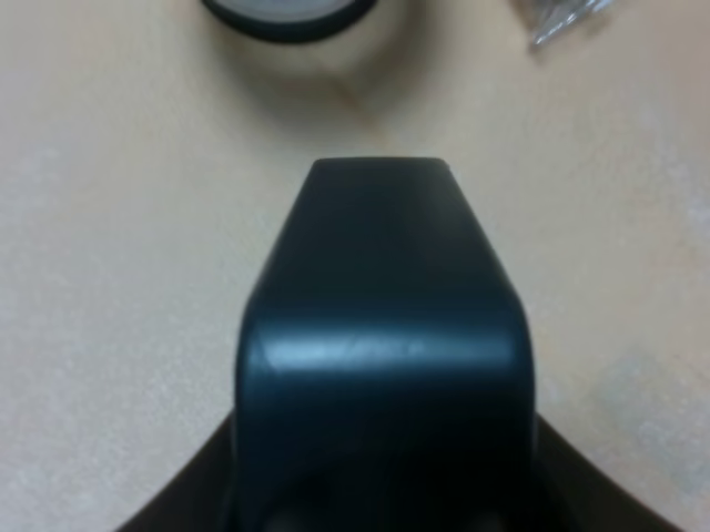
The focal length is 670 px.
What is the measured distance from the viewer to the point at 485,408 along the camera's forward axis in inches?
3.00

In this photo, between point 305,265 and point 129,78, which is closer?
point 305,265

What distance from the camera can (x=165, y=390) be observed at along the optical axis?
26.9cm

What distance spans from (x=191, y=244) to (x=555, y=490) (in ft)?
0.679

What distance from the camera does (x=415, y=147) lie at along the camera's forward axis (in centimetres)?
26.1

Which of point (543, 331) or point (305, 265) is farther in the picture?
point (543, 331)

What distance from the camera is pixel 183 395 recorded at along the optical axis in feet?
0.886

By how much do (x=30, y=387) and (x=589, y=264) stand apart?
22.5cm

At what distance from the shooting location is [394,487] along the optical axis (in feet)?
0.257

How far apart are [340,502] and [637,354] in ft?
0.743

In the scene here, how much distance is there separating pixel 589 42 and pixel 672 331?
11.8 cm

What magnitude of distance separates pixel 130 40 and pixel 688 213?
0.731ft

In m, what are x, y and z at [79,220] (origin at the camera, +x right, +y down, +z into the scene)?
(-0.106, -0.018, 0.260)

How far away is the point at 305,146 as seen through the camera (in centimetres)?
26.0

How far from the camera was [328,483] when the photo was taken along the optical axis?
0.078 meters

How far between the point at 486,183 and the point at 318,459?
201 mm

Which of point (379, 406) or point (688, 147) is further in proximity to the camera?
point (688, 147)

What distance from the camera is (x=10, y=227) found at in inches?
10.20

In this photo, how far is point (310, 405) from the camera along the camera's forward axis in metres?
0.076

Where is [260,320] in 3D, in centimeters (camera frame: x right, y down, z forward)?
(-1.1, 0.6, 7.8)

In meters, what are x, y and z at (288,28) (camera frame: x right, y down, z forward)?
(-0.024, -0.084, 0.239)

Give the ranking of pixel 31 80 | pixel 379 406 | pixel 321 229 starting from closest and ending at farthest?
1. pixel 379 406
2. pixel 321 229
3. pixel 31 80

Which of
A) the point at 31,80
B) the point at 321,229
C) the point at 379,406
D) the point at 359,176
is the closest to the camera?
the point at 379,406
